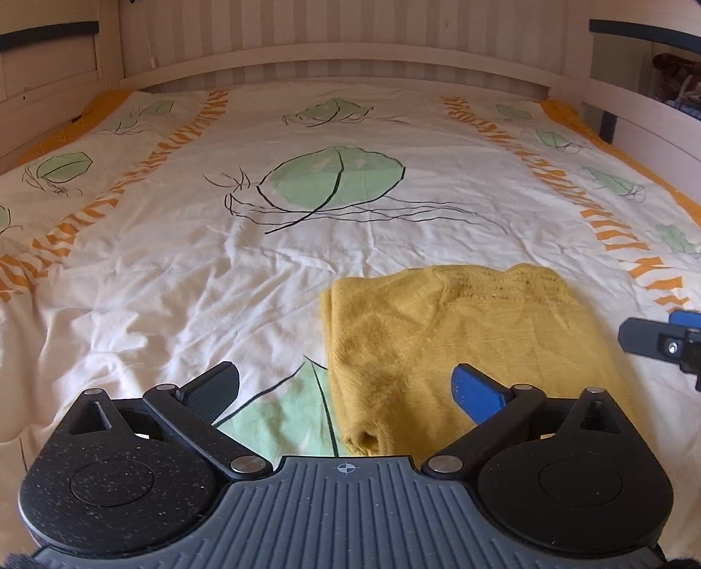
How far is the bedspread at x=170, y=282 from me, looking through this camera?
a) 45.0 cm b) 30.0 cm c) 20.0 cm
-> b) 30.0 cm
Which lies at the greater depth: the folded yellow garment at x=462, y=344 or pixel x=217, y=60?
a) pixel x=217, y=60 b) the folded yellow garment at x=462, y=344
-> a) pixel x=217, y=60
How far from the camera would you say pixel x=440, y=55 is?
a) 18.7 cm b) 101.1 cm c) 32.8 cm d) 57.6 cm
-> b) 101.1 cm
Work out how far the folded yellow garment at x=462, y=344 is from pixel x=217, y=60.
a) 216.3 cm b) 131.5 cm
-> b) 131.5 cm
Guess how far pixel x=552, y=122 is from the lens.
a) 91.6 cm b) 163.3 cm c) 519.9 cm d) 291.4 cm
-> a) 91.6 cm
